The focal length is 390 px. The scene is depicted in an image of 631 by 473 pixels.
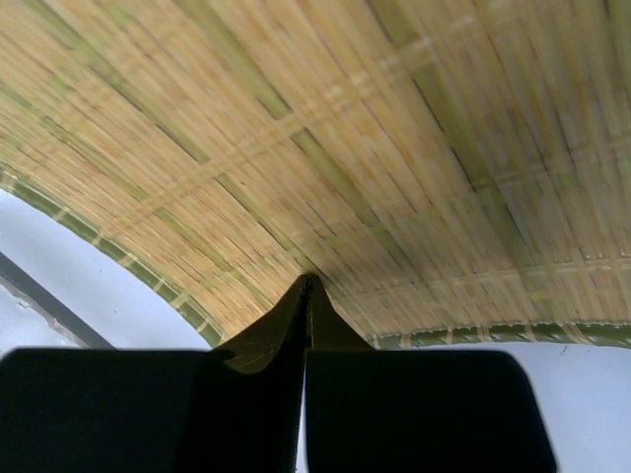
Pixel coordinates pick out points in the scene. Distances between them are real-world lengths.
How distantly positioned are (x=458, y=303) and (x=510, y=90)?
0.267 feet

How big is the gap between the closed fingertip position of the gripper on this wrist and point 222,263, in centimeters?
4.4

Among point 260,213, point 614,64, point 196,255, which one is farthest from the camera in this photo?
point 196,255

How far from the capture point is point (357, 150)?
0.12 m

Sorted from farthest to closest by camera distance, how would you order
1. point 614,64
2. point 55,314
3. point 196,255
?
point 55,314
point 196,255
point 614,64

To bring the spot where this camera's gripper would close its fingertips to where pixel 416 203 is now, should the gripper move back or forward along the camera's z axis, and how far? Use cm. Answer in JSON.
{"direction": "back", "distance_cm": 2.2}

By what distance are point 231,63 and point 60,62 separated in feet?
0.21

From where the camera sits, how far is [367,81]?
108mm

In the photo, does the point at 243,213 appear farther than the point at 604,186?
Yes

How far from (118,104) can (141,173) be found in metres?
0.03

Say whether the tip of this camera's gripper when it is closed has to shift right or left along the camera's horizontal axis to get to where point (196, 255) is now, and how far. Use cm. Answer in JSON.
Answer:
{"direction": "left", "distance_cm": 5.0}

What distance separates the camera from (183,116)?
0.13 m

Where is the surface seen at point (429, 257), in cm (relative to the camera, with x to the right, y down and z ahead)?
(3.8, 0.9, 14.0)

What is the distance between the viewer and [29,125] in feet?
0.49

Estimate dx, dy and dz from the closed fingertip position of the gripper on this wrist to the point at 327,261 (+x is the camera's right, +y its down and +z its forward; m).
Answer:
(0.007, -0.008, 0.004)

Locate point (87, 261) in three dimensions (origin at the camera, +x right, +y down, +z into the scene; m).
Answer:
(-0.120, 0.014, 0.195)

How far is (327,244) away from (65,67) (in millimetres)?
109

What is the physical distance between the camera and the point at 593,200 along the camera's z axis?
0.11 meters

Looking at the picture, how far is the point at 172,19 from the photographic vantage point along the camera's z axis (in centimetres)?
11.0

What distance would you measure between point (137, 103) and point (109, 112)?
13mm

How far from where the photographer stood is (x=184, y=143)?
136 millimetres

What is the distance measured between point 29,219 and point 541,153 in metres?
0.22

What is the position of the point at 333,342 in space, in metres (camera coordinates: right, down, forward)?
(0.002, 0.024, 0.084)

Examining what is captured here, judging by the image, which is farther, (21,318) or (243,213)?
(21,318)

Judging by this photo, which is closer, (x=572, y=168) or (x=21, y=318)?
(x=572, y=168)

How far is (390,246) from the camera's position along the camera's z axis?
14.1 cm

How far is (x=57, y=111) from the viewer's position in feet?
0.47
